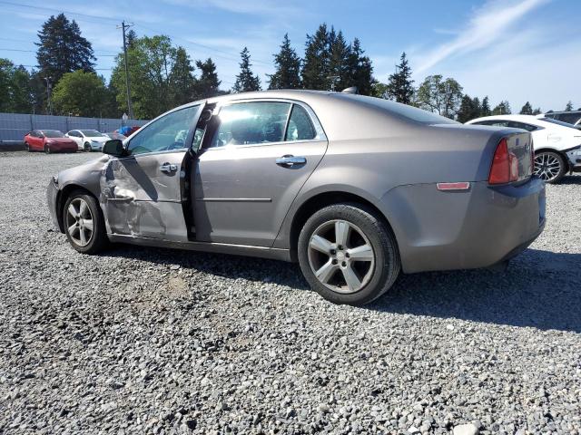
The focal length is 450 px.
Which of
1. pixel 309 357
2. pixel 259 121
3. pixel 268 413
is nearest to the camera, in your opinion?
pixel 268 413

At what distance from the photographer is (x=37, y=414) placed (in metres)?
2.17

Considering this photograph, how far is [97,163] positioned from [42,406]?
304 centimetres

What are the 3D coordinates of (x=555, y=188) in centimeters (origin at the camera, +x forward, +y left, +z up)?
(918, -539, 58)

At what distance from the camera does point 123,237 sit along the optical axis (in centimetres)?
447

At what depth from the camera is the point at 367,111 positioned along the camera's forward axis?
3355mm

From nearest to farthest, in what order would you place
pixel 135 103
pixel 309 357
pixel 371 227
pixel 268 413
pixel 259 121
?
pixel 268 413, pixel 309 357, pixel 371 227, pixel 259 121, pixel 135 103

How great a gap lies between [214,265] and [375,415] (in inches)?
104

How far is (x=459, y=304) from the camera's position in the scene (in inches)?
132

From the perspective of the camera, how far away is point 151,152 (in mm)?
4281

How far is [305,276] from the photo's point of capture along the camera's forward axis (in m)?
3.49

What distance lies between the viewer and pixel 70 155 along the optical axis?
2609 cm

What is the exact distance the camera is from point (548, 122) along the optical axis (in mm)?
9789

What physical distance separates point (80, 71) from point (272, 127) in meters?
84.0

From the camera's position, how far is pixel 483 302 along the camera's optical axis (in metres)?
3.37

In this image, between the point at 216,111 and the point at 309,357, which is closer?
the point at 309,357

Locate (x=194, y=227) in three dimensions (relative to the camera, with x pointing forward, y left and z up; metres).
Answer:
(3.99, 0.85, -0.08)

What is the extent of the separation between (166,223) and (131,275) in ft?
1.98

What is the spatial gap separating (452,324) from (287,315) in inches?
44.5

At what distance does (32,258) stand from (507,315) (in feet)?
14.6

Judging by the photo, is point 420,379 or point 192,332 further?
point 192,332

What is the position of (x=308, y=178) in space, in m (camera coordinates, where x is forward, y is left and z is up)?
(3.33, -0.13, 0.28)
